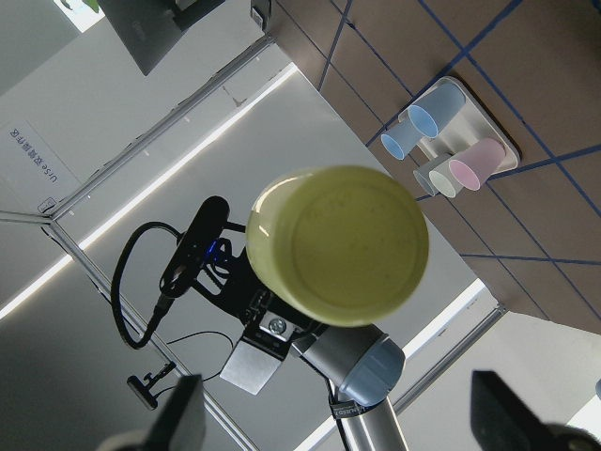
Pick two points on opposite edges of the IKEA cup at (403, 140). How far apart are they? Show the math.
Actual span ~ 6.9 cm
Edges: (391, 127), (412, 149)
Span in pixels = sqrt((412 - 391)**2 + (149 - 127)**2) = 30 px
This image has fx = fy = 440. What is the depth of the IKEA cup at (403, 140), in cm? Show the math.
Depth = focal length * actual span / span in pixels = 440 * 6.9 / 30 = 101.2 cm
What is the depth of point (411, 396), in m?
1.511
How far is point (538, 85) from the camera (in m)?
0.648
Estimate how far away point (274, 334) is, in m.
0.356
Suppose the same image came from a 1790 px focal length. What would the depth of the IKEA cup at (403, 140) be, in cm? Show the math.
Depth = focal length * actual span / span in pixels = 1790 * 6.9 / 30 = 411.7 cm
